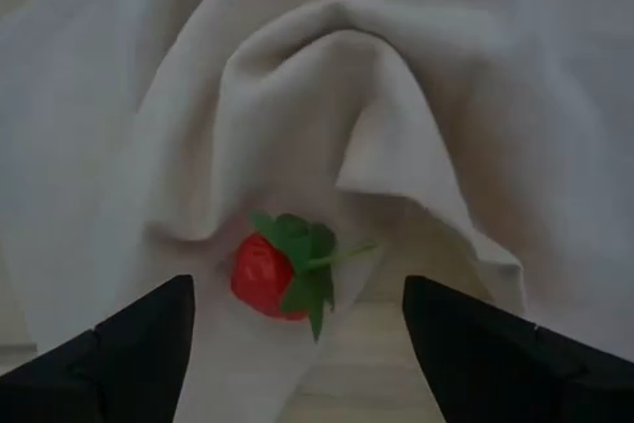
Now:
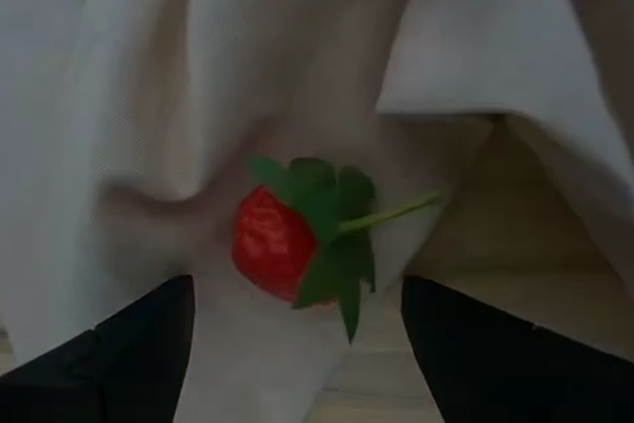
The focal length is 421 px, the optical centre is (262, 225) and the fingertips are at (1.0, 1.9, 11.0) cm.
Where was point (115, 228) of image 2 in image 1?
[151, 257]
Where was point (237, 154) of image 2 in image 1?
[239, 209]
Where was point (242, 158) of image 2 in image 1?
[244, 212]
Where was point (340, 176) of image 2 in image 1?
[312, 228]
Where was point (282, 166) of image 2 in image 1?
[272, 219]
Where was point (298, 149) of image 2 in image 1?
[282, 209]
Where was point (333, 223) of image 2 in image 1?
[306, 260]
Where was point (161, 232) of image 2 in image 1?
[180, 260]
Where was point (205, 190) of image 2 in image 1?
[216, 233]
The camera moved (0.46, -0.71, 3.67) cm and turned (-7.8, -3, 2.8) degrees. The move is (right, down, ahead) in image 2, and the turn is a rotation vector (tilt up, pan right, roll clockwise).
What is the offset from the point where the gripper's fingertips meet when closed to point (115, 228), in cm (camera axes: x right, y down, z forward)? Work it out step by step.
In image 1: (151, 257)
Lens distortion: small
Corrected for the turn = (151, 257) rotated by (7.8, 3, -2.8) degrees = (175, 204)
Disparity in x = 175 - 115 = 60 px
Pixels from centre = 175 - 262 = -87 px
Depth = (focal length * move right - pixels from centre * move ahead) / disparity = (421 * 0.46 - (-87) * 3.67) / 60 = (193.66 - (-319.29)) / 60 = 512.95 / 60 = 8.5 cm
Right of the camera = (x - centre x) * depth / focal length = (115 - 262) * 8.5 / 421 = -3.0 cm
Down from the camera = (y - centre y) * depth / focal length = (228 - 225) * 8.5 / 421 = 0.1 cm
From the fingertips = (right, down, depth) - fingertips = (-3.0, 0.1, 8.5) - (1.0, 1.9, 11.0) = (-4.0, -1.8, -2.5) cm
Between the fingers? no
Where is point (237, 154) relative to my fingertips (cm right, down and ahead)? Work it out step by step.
In image 1: (239, 209)
Lens distortion: small
Corrected for the turn = (239, 209) rotated by (7.8, 3, -2.8) degrees = (259, 152)
Disparity in x = 259 - 237 = 22 px
Pixels from centre = 259 - 262 = -3 px
Depth = (focal length * move right - pixels from centre * move ahead) / disparity = (421 * 0.46 - (-3) * 3.67) / 22 = (193.66 - (-11.01)) / 22 = 204.67 / 22 = 9.3 cm
Right of the camera = (x - centre x) * depth / focal length = (237 - 262) * 9.3 / 421 = -0.6 cm
Down from the camera = (y - centre y) * depth / focal length = (154 - 225) * 9.3 / 421 = -1.6 cm
From the fingertips = (right, down, depth) - fingertips = (-0.6, -1.6, 9.3) - (1.0, 1.9, 11.0) = (-1.6, -3.5, -1.7) cm
Between the fingers? no
